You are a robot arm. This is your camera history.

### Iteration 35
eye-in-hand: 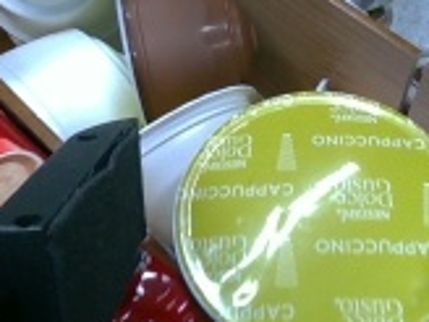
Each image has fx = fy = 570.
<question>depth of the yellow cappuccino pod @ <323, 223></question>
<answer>9.7 centimetres</answer>
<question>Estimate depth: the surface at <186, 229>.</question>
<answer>10.1 centimetres</answer>
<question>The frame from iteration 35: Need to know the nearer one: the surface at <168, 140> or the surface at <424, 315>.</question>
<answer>the surface at <424, 315></answer>
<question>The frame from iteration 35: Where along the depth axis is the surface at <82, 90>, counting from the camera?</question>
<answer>14.4 centimetres</answer>

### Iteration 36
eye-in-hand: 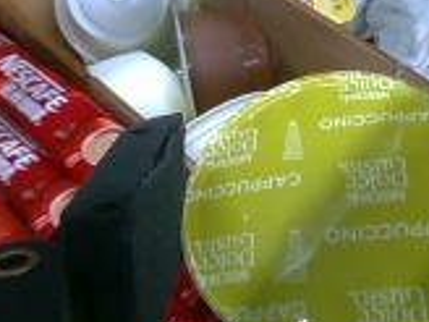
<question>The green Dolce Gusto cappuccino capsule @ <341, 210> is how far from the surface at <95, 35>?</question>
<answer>15.4 centimetres</answer>
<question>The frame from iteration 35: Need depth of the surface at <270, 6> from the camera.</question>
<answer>15.1 centimetres</answer>
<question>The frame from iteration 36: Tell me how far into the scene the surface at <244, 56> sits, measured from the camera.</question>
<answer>19.8 centimetres</answer>
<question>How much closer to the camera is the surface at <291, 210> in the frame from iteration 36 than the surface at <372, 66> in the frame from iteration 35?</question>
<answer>5.6 centimetres</answer>
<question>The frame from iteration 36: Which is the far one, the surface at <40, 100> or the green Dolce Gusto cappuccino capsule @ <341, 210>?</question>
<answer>the surface at <40, 100></answer>
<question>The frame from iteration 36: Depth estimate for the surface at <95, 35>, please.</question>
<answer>20.9 centimetres</answer>
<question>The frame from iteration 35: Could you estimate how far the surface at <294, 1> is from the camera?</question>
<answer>14.3 centimetres</answer>
